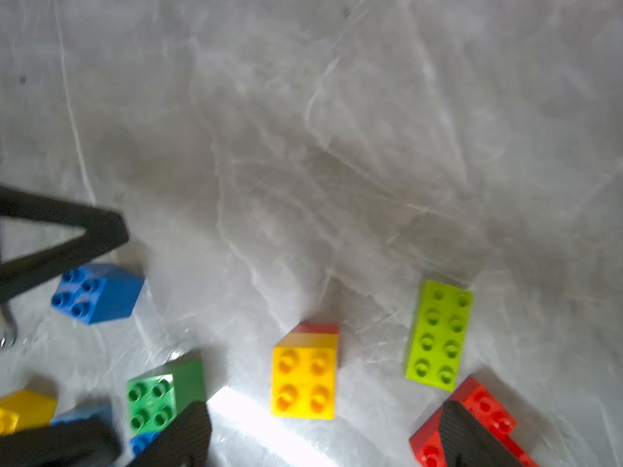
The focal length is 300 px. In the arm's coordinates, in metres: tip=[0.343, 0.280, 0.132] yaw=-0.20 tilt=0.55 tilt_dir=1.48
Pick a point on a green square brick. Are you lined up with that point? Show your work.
Green square brick: at (161, 393)
Spot straight below the gripper: (332, 368)
Error right in the image: about -0.111 m
Error up in the image: about -0.029 m
Image right, in the arm's axes = (cos(yaw), sin(yaw)) = (cos(-0.20), sin(-0.20)) = (0.980, -0.199)
Image up, in the arm's axes = (-sin(yaw), cos(yaw)) = (0.199, 0.980)
Move = error right * image right + error up * image up = -0.111 * (0.980, -0.199) + (-0.029) * (0.199, 0.980) = (-0.115, -0.006) m
New position = tip + move = (0.343, 0.280) + (-0.115, -0.006) = (0.228, 0.274) m
Distance to move = sqrt((-0.115)^2 + (-0.006)^2) = 0.115 m
Lined up (within 0.02 m)? 0.115 >= 0.02, so no
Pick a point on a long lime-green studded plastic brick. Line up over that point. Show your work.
Long lime-green studded plastic brick: at (444, 311)
Spot straight below the gripper: (332, 368)
Error right in the image: about 0.073 m
Error up in the image: about 0.021 m
Image right, in the arm's axes = (cos(yaw), sin(yaw)) = (cos(-0.20), sin(-0.20)) = (0.980, -0.199)
Image up, in the arm's axes = (-sin(yaw), cos(yaw)) = (0.199, 0.980)
Move = error right * image right + error up * image up = 0.073 * (0.980, -0.199) + 0.021 * (0.199, 0.980) = (0.076, 0.006) m
New position = tip + move = (0.343, 0.280) + (0.076, 0.006) = (0.419, 0.286) m
Distance to move = sqrt(0.076^2 + 0.006^2) = 0.076 m
Lined up to begin with (within 0.02 m)? 0.076 >= 0.02, so no
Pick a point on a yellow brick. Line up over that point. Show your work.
Yellow brick: at (304, 353)
Spot straight below the gripper: (332, 368)
Error right in the image: about -0.014 m
Error up in the image: about 0.006 m
Image right, in the arm's axes = (cos(yaw), sin(yaw)) = (cos(-0.20), sin(-0.20)) = (0.980, -0.199)
Image up, in the arm's axes = (-sin(yaw), cos(yaw)) = (0.199, 0.980)
Move = error right * image right + error up * image up = -0.014 * (0.980, -0.199) + 0.006 * (0.199, 0.980) = (-0.013, 0.009) m
New position = tip + move = (0.343, 0.280) + (-0.013, 0.009) = (0.330, 0.289) m
Distance to move = sqrt((-0.013)^2 + 0.009^2) = 0.016 m
Lined up to begin with (within 0.02 m)? 0.016 < 0.02, so yes
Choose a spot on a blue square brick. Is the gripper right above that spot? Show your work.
Blue square brick: at (97, 291)
Spot straight below the gripper: (332, 368)
Error right in the image: about -0.161 m
Error up in the image: about 0.031 m
Image right, in the arm's axes = (cos(yaw), sin(yaw)) = (cos(-0.20), sin(-0.20)) = (0.980, -0.199)
Image up, in the arm's axes = (-sin(yaw), cos(yaw)) = (0.199, 0.980)
Move = error right * image right + error up * image up = -0.161 * (0.980, -0.199) + 0.031 * (0.199, 0.980) = (-0.152, 0.062) m
New position = tip + move = (0.343, 0.280) + (-0.152, 0.062) = (0.191, 0.342) m
Distance to move = sqrt((-0.152)^2 + 0.062^2) = 0.164 m
Lined up (within 0.02 m)? 0.164 >= 0.02, so no
